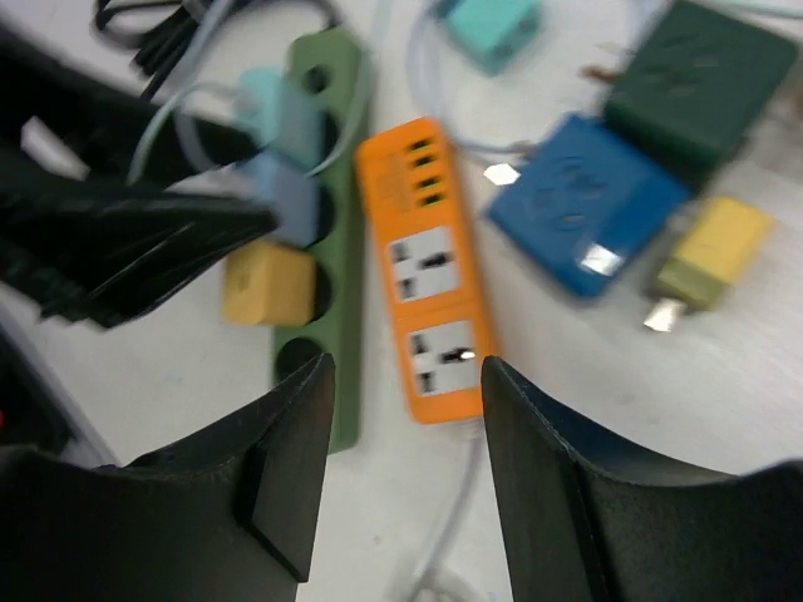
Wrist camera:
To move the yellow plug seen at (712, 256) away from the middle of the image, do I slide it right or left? right
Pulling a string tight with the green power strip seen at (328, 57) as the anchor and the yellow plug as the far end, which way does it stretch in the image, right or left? right
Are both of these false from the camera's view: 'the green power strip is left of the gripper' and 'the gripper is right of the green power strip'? no
